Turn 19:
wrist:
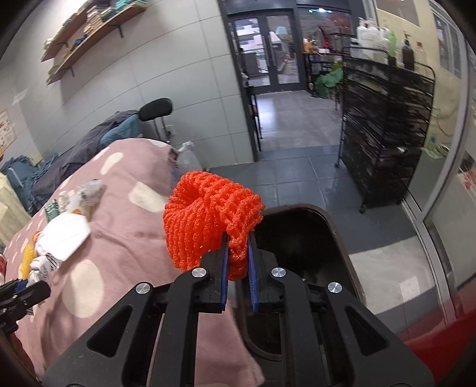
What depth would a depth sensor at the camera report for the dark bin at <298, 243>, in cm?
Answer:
45.8
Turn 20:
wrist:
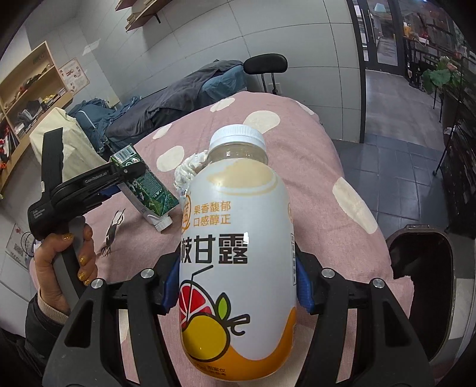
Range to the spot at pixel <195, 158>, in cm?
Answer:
28.3
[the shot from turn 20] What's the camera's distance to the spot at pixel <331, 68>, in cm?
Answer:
83.3
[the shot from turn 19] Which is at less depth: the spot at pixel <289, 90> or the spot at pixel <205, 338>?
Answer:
spot at pixel <205, 338>
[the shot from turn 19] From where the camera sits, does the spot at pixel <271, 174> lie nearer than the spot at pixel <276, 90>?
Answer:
yep
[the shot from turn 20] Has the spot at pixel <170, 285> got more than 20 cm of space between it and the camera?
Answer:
nope
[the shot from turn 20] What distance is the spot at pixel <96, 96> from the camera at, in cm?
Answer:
185.4
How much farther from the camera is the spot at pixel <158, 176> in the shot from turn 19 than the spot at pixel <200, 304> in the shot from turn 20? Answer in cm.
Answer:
26.3
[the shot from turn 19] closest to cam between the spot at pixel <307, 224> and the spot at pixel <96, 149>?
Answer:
spot at pixel <307, 224>
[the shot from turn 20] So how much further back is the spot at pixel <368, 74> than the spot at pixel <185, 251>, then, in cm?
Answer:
222.2
